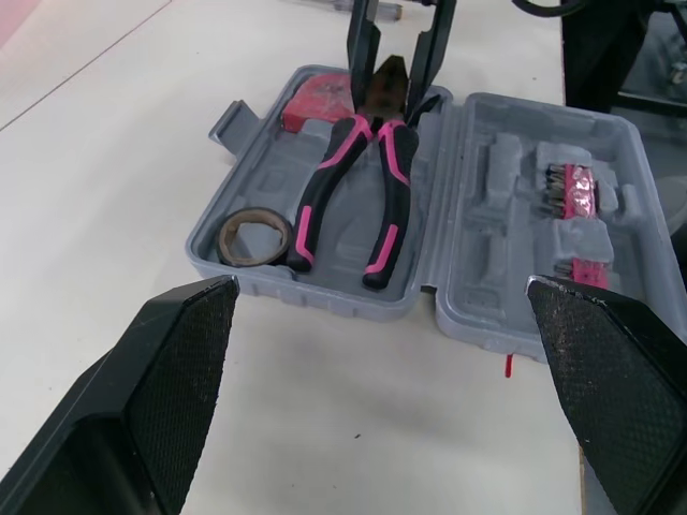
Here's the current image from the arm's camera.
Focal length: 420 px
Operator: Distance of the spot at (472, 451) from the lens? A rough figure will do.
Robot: Measured from the camera, the spot at (472, 451) is 17 cm away.
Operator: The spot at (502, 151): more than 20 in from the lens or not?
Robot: no
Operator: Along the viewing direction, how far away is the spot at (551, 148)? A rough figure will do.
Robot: The range from the camera to the spot at (551, 148) is 28 cm.
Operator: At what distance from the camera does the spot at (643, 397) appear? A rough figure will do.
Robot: Relative to the camera, the spot at (643, 397) sits at a depth of 6 cm.
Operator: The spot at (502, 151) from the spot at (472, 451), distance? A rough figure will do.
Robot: As the crow flies, the spot at (502, 151) to the spot at (472, 451) is 19 cm.
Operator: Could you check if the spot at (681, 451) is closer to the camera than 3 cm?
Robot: no
